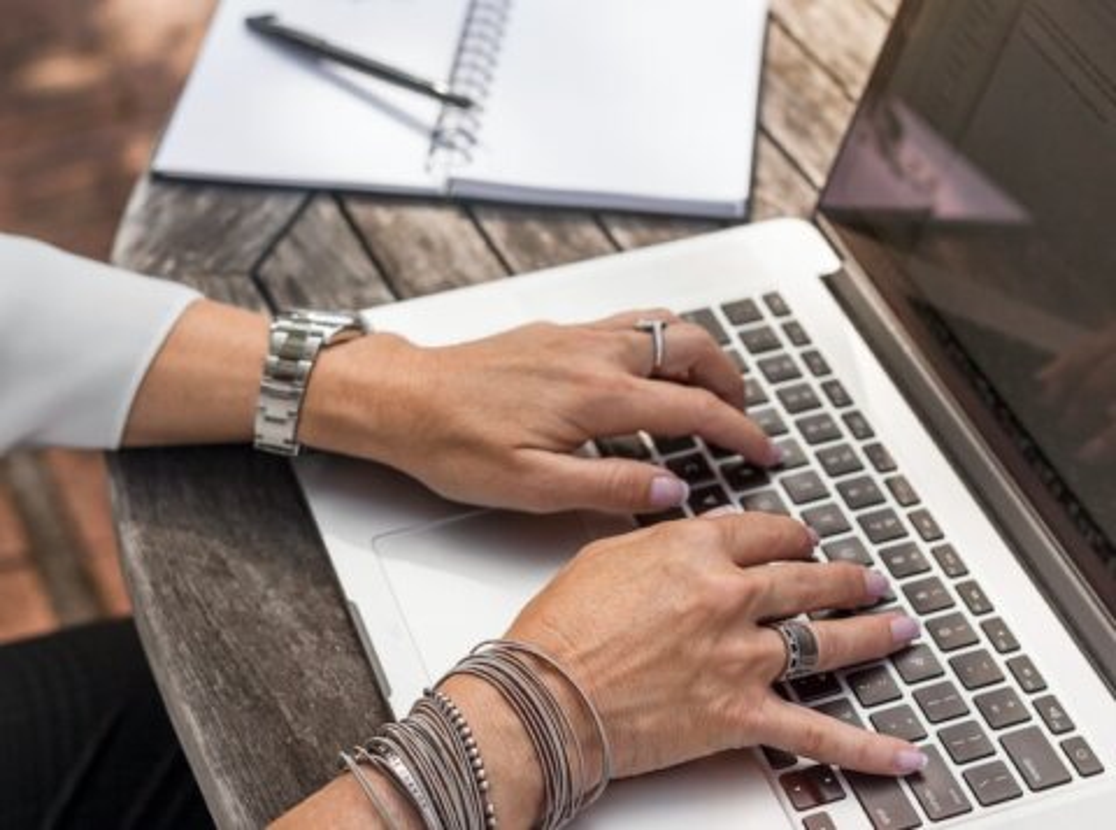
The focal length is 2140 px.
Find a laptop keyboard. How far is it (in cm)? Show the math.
Position in the image: (924, 568)
Edges: (714, 312), (993, 805)
Apparent span = sqrt((993 - 714)^2 + (805 - 312)^2) = 566 px
True span: about 24.2 cm
Depth = focal length * true span / apparent span = 2140 * 24.2 / 566 = 91.5 cm
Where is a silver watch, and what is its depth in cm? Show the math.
Position in the image: (296, 370)
Edges: (261, 447), (322, 312)
Apparent span = sqrt((322 - 261)^2 + (447 - 312)^2) = 148 px
True span: about 6.7 cm
Depth = focal length * true span / apparent span = 2140 * 6.7 / 148 = 96.9 cm
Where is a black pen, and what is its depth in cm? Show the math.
Position in the image: (354, 59)
Edges: (247, 19), (470, 105)
Apparent span = sqrt((470 - 247)^2 + (105 - 19)^2) = 239 px
True span: about 12.5 cm
Depth = focal length * true span / apparent span = 2140 * 12.5 / 239 = 111.9 cm
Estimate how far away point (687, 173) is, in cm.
107.6
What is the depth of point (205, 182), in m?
1.073
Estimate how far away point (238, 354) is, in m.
0.974
